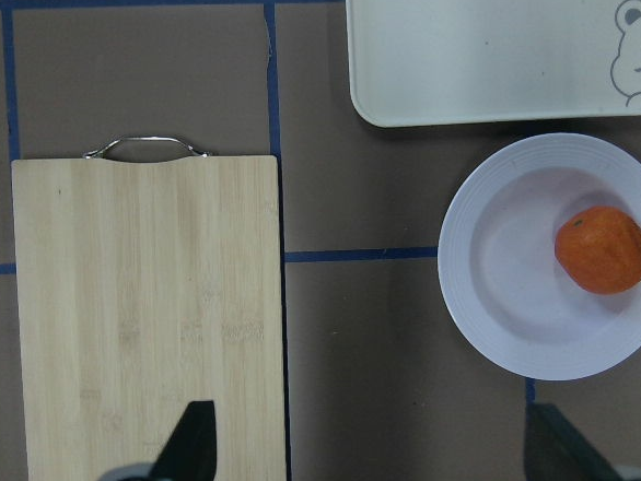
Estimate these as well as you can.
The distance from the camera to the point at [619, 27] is 482 millimetres.
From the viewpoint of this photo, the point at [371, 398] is 493 millimetres away.
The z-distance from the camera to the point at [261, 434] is 488 millimetres.
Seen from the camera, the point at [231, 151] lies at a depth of 485 millimetres.
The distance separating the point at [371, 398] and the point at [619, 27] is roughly 428 millimetres.
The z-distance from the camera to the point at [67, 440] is 487 millimetres.
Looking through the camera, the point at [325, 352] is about 491 millimetres away.
